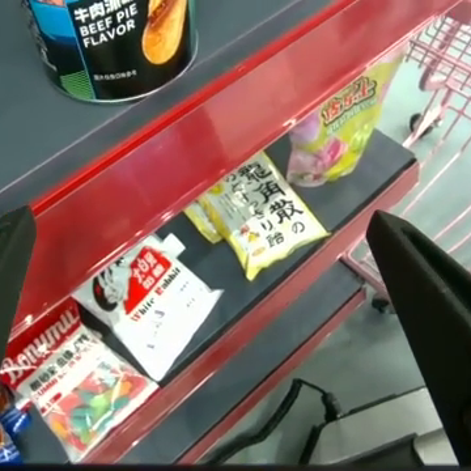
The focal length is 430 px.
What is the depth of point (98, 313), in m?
0.534
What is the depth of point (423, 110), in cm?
125.2
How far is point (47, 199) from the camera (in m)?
0.150
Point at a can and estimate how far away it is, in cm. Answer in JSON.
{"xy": [115, 43], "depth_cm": 14.5}
